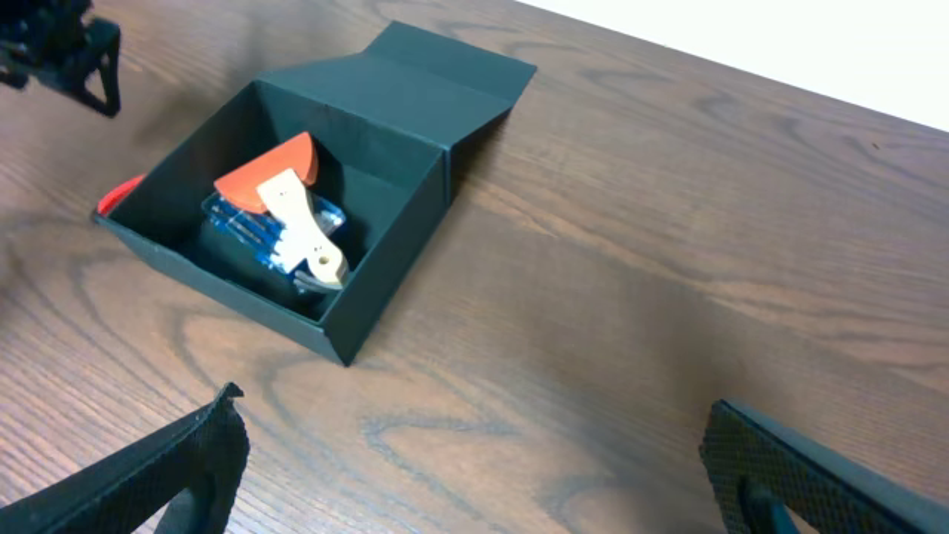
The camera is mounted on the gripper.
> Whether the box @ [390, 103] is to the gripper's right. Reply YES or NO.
NO
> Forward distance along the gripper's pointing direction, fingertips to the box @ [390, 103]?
40.8 centimetres.
